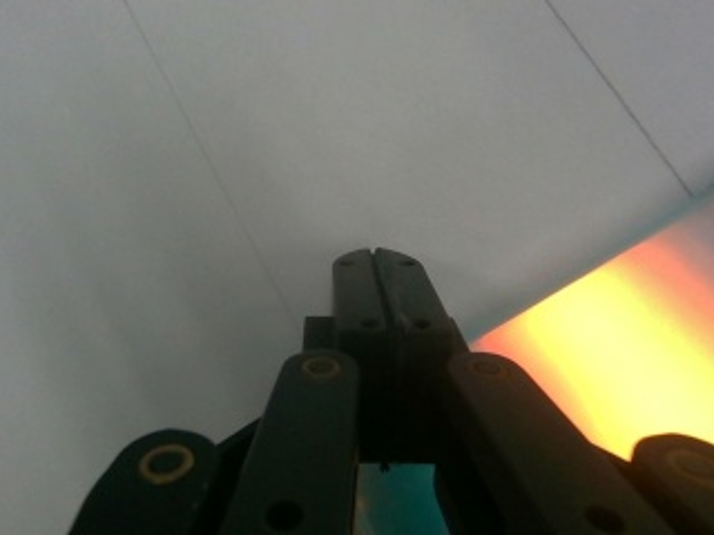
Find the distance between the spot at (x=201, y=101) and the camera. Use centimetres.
12.5 cm.
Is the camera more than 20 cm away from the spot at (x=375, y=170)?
No.
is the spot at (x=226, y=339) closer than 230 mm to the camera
Yes.
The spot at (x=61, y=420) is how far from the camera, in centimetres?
About 11.9 cm.
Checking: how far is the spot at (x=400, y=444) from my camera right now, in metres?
Close to 0.074 m.
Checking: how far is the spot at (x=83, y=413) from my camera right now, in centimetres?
About 11.9 cm from the camera.
